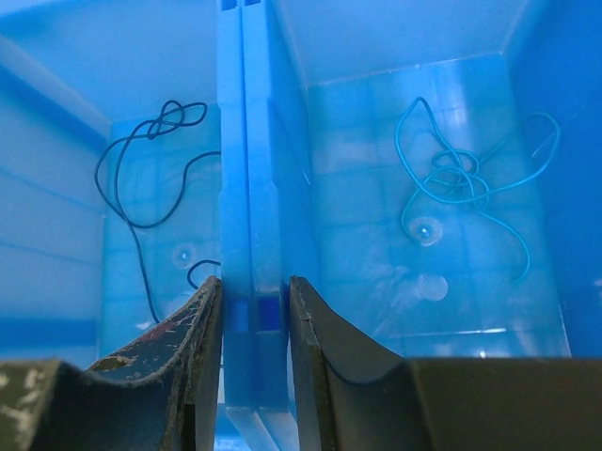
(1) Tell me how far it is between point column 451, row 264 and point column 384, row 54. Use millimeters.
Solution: Approximately 133 millimeters.
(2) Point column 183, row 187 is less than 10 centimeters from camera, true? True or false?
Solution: False
